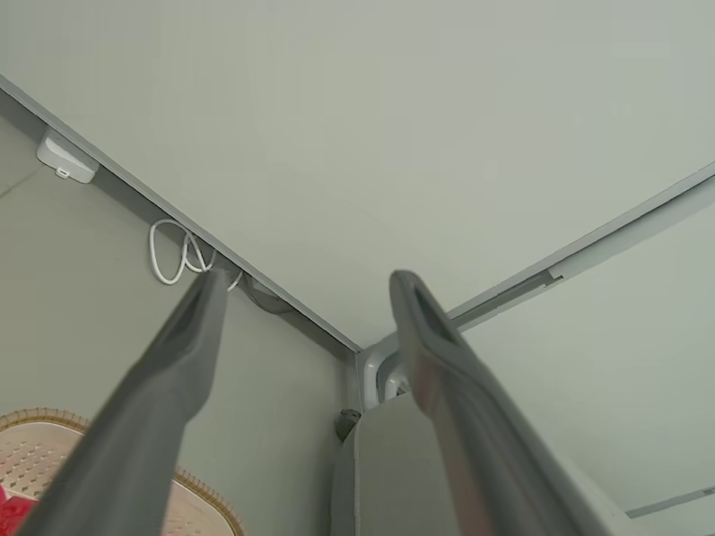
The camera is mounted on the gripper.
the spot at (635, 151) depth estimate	70.5 centimeters
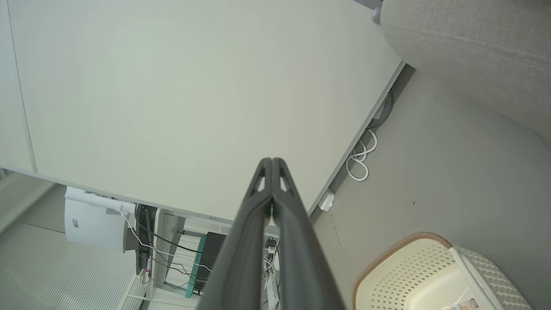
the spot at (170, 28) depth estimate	57.3 centimeters
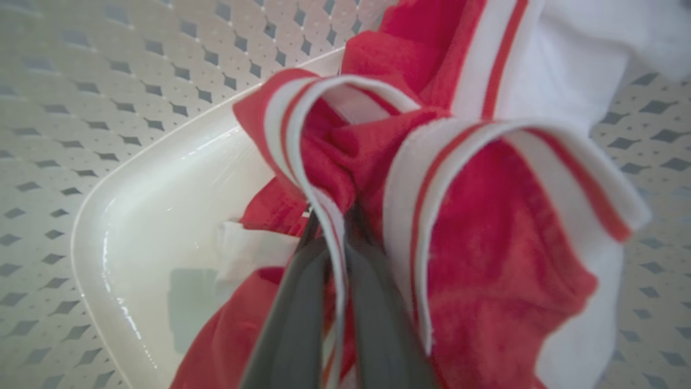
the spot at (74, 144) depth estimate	8.9 centimeters
